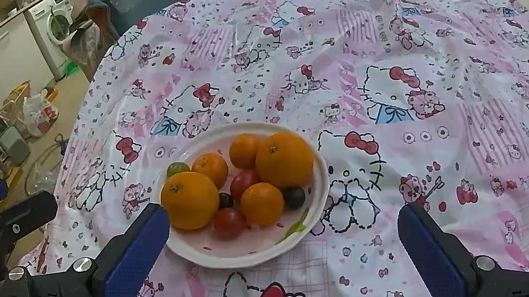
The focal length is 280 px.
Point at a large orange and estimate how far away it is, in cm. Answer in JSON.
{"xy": [285, 159], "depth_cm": 28.0}
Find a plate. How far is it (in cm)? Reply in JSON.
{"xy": [258, 244], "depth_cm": 25.7}
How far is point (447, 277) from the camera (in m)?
0.066
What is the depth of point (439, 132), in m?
0.304
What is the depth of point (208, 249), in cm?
25.2
